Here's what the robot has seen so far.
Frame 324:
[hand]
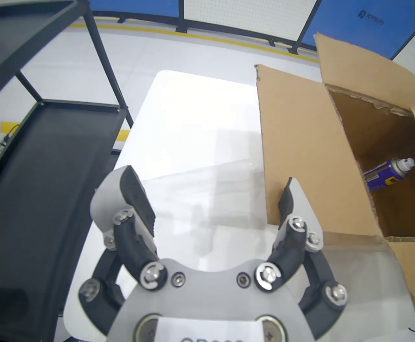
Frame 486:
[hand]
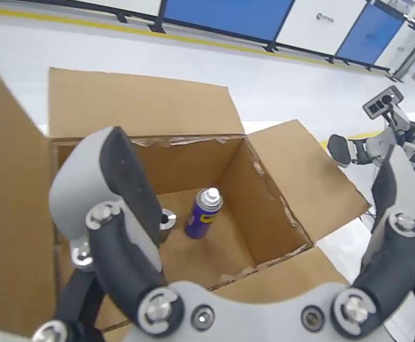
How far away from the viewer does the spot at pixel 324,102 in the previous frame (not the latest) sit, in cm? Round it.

20 cm

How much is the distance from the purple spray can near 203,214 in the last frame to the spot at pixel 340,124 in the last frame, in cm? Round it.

236 cm

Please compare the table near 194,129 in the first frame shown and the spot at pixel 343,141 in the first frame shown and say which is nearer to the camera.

The spot at pixel 343,141 in the first frame shown

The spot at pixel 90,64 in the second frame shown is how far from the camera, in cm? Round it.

171 cm

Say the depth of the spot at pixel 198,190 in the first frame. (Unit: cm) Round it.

30 cm

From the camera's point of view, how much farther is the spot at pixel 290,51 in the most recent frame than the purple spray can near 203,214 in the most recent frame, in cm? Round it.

292 cm

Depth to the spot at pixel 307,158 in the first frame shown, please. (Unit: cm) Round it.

15 cm

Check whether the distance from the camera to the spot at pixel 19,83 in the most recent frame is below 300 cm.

Yes

